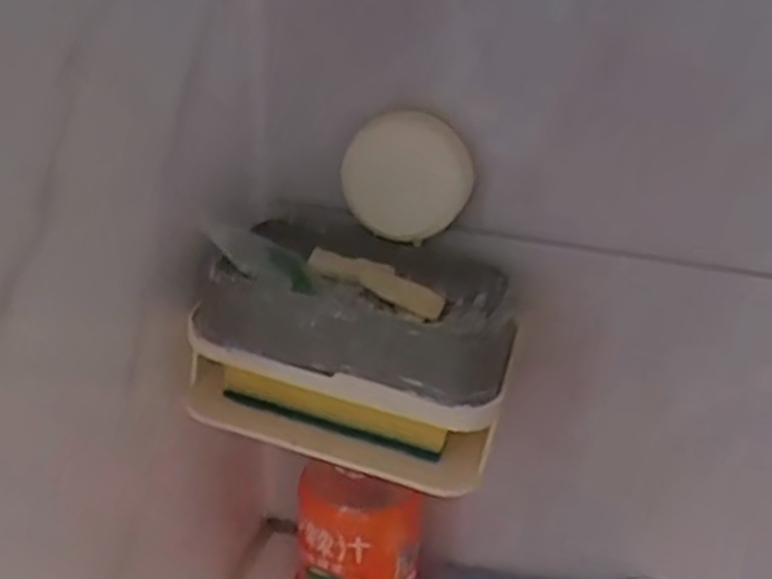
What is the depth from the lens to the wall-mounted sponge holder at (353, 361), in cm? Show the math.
Edge pixels: (187, 333), (502, 403)
Real span parallel to the image plane: about 13.7 cm
Span in pixels = sqrt((502 - 187)^2 + (403 - 333)^2) = 323 px
Focal length: about 940 px
Distance from the camera = focal length * real span / span in pixels = 940 * 13.7 / 323 = 39.9 cm
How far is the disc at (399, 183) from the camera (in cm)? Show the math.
Edge pixels: (340, 177), (475, 177)
Real span parallel to the image plane: about 5.9 cm
Span in pixels = 475 - 340 = 135 px
Distance from the camera = focal length * real span / span in pixels = 940 * 5.9 / 135 = 41.1 cm
